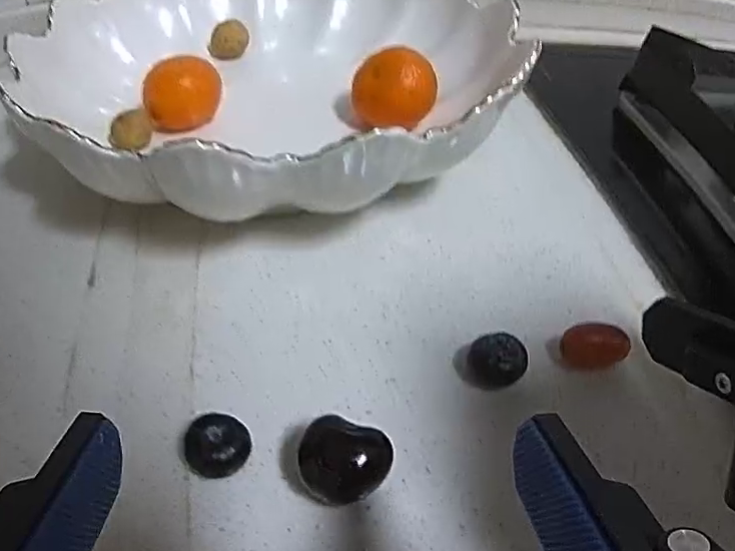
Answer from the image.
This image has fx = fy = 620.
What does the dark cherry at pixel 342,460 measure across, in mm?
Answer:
About 28 millimetres
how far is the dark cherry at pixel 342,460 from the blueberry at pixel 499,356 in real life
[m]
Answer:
About 0.073 metres
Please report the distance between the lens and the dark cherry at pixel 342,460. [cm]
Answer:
About 17.4 centimetres
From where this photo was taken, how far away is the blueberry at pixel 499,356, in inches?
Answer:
About 8.3 inches
